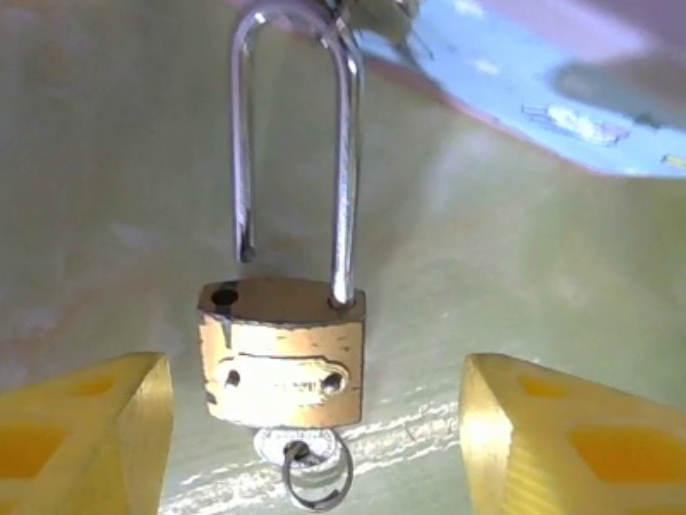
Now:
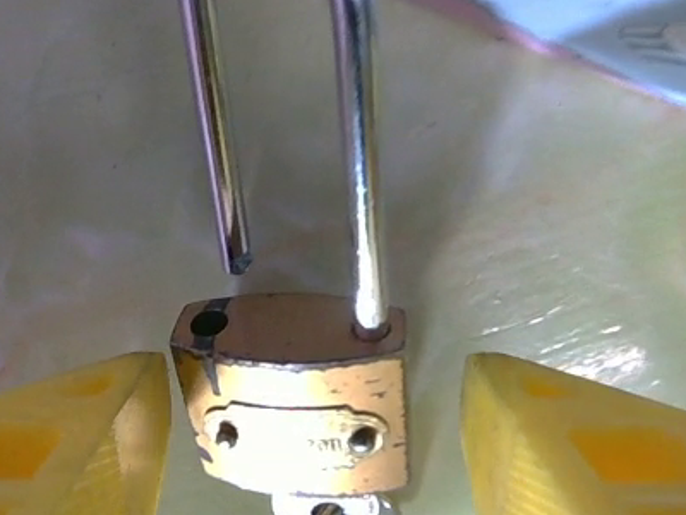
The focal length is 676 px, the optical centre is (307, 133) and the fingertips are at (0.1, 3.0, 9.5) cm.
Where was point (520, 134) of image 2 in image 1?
[453, 174]
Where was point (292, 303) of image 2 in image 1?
[285, 283]
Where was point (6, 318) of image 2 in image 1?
[62, 289]
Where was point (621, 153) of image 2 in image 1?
[524, 193]
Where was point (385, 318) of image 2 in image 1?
[352, 295]
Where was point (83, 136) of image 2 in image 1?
[131, 155]
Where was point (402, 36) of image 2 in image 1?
[373, 99]
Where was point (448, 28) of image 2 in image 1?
[406, 94]
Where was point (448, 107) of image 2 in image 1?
[402, 150]
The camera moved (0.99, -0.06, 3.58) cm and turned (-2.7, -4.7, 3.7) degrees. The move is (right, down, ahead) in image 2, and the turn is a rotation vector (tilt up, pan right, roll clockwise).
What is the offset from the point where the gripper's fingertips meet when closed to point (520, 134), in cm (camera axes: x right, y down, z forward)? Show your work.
Same point in image 1: (453, 174)
Lens distortion: small
Corrected for the turn = (453, 174) rotated by (2.7, 4.7, -3.7) degrees = (513, 131)
Disparity in x = 513 - 520 = -7 px, too small to triangulate
Depth ≈ 10.8 cm
Right of the camera = (x - centre x) * depth / focal length = (520 - 307) * 10.8 / 676 = 3.4 cm
Down from the camera = (y - centre y) * depth / focal length = (134 - 133) * 10.8 / 676 = 0.0 cm
From the fingertips = (right, down, depth) - fingertips = (3.4, 0.0, 10.8) - (0.1, 3.0, 9.5) = (3.3, -3.0, 1.3) cm
Between the fingers? no
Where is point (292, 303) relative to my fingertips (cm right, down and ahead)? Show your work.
Same point in image 1: (285, 283)
Lens distortion: small
Corrected for the turn = (285, 283) rotated by (2.7, 4.7, -3.7) degrees = (349, 249)
Disparity in x = 349 - 292 = 57 px
Pixels from centre = 349 - 307 = 42 px
Depth = (focal length * move right - pixels from centre * move ahead) / disparity = (676 * 0.99 - 42 * 3.58) / 57 = (669.24 - 150.36) / 57 = 518.88 / 57 = 9.1 cm
Right of the camera = (x - centre x) * depth / focal length = (292 - 307) * 9.1 / 676 = -0.2 cm
Down from the camera = (y - centre y) * depth / focal length = (303 - 133) * 9.1 / 676 = 2.3 cm
From the fingertips = (right, down, depth) - fingertips = (-0.2, 2.3, 9.1) - (0.1, 3.0, 9.5) = (-0.3, -0.7, -0.4) cm
Between the fingers? yes
